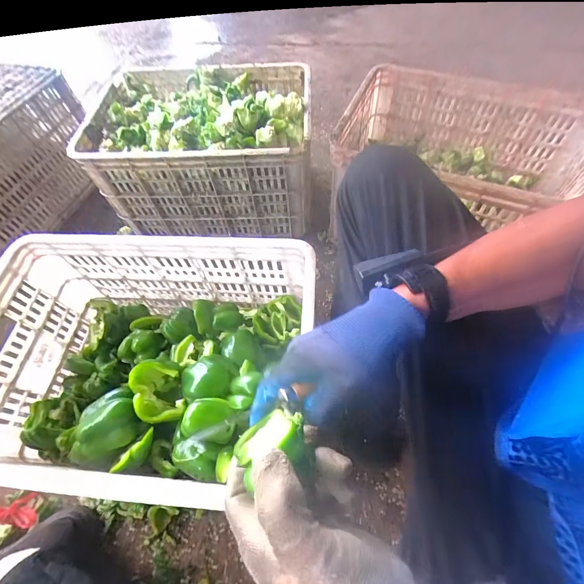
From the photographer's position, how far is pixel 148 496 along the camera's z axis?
0.34 m

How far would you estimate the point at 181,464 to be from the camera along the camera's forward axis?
48.7 cm

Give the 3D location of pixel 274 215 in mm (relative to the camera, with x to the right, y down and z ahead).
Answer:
(-42, -181, 763)

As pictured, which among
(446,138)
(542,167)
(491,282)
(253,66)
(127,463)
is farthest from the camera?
(446,138)

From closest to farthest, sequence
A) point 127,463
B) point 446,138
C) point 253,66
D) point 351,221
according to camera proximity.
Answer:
point 351,221 → point 127,463 → point 253,66 → point 446,138

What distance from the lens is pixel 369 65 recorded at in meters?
1.06

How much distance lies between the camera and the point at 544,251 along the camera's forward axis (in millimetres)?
305

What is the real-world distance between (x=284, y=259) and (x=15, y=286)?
45.7 cm

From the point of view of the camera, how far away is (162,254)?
550 millimetres

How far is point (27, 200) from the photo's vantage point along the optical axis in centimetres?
89.6

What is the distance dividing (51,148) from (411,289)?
3.669 feet

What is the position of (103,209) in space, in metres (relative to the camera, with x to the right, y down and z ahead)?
(-0.556, -0.243, 0.950)

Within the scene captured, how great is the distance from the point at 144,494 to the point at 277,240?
0.36m

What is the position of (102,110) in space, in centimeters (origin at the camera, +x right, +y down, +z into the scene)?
(-47.5, -45.7, 81.0)

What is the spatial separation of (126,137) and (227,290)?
465 mm

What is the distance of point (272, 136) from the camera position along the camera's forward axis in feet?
2.12

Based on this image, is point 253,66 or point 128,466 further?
point 253,66

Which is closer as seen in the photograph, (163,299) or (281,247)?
(281,247)

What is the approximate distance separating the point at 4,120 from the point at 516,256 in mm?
1158

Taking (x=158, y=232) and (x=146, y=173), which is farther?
(x=158, y=232)

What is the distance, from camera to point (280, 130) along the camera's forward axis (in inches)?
26.48

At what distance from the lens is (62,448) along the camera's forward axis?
52.2 centimetres

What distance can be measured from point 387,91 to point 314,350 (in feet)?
2.48
